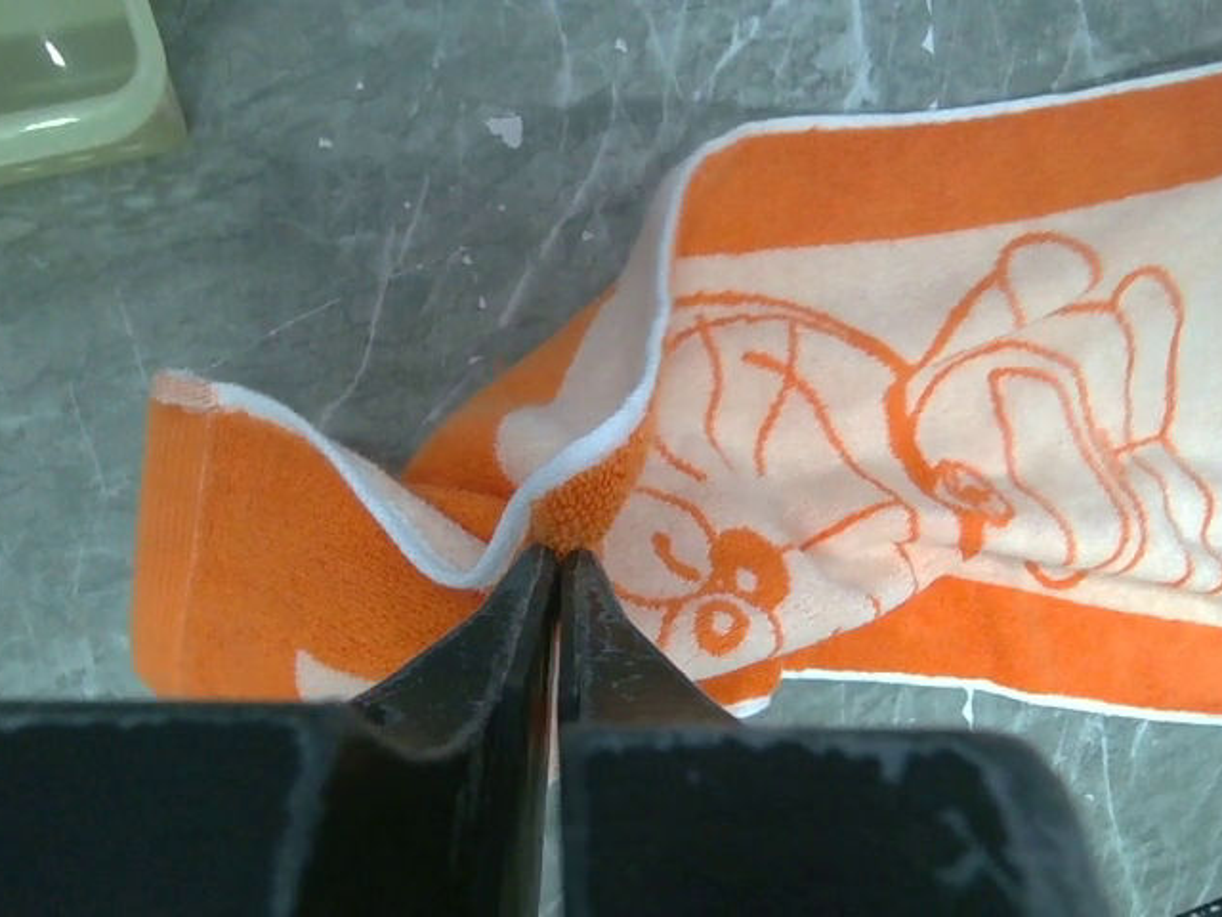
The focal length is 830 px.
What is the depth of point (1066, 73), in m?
0.353
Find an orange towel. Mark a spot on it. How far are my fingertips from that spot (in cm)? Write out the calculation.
Where the fingertips would meet: pixel (563, 560), depth ≈ 14.9 cm
Orange towel: pixel (955, 428), depth ≈ 35.4 cm
Ahead = object depth - fingertip depth = 35.4 - 14.9 = 20.5 cm
Right of the fingertips ≈ 16.1 cm
Down from the fingertips ≈ -3.2 cm
Distance = √(ahead² + right² + down²) = √(20.5² + 16.1² + (-3.2)²) = 26.3 cm
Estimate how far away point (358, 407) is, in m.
0.293
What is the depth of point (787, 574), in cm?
33.7
